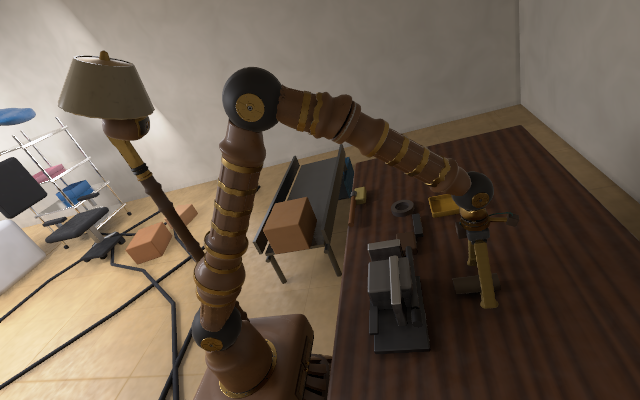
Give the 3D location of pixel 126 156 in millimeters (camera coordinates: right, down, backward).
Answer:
(-536, -120, -901)

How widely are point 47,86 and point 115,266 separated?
2.844 metres

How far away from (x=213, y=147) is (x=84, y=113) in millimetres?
3986

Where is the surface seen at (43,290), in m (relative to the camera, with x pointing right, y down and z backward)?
(-3.144, 1.029, -3.699)

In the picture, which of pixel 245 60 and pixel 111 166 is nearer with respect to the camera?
pixel 245 60

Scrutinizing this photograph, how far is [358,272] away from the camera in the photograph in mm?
1185

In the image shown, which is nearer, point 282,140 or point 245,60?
point 245,60

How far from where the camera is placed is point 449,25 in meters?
3.375

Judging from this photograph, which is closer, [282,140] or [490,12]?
[490,12]

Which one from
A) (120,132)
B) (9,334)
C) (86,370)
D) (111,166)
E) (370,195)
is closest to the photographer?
(120,132)

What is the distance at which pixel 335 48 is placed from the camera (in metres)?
3.653

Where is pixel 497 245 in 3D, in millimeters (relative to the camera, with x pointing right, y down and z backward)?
(589, 151, -1080)

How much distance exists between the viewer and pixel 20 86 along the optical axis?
14.752ft

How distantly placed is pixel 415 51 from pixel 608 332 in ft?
11.211

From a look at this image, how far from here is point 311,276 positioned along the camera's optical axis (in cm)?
244.3

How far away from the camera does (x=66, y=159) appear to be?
5090mm

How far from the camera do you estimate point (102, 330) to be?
2.726 meters

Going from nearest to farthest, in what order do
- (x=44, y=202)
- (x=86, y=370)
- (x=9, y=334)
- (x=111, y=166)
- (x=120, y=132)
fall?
(x=120, y=132) → (x=86, y=370) → (x=9, y=334) → (x=111, y=166) → (x=44, y=202)

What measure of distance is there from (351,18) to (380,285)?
131.25 inches

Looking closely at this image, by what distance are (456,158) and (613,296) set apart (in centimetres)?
91.6

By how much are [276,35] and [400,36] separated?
137.0cm

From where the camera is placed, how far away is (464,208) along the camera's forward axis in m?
0.790

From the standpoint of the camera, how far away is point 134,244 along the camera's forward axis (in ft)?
11.156
